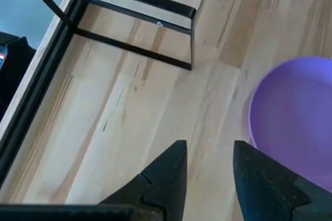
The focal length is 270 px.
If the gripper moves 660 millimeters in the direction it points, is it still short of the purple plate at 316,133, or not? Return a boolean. false
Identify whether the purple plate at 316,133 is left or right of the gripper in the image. The answer is right.
